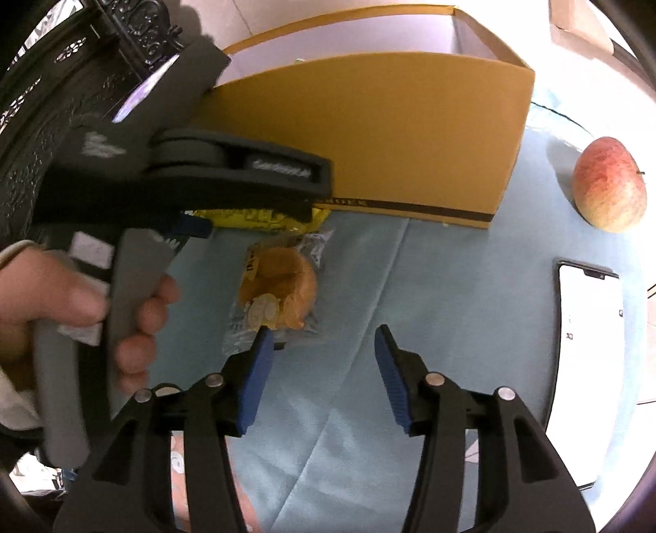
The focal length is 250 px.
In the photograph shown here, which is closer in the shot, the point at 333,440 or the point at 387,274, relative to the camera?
the point at 333,440

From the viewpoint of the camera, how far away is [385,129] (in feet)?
0.357

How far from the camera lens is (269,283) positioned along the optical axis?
0.149 metres

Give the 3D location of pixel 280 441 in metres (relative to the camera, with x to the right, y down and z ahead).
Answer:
(-0.029, 0.109, 0.131)

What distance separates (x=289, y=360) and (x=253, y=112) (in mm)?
150

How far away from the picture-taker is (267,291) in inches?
5.69

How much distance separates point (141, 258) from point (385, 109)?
5.02 inches

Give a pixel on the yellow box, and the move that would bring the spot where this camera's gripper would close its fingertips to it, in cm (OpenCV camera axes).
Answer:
(369, 131), offset (2.1, -10.6, -1.6)

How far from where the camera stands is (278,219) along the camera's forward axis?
183 millimetres

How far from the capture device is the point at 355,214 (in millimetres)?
187

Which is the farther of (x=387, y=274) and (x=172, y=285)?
(x=387, y=274)

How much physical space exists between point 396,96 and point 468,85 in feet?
0.107

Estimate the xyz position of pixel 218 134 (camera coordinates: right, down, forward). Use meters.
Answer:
(-0.040, -0.050, 0.079)

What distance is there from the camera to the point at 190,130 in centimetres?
7.2

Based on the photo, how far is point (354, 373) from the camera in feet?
0.456

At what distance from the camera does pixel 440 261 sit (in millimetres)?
152

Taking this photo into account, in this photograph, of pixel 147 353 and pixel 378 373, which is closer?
pixel 147 353

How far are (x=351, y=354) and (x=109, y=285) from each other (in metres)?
0.132

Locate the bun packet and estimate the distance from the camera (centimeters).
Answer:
[276, 295], 13.9 centimeters
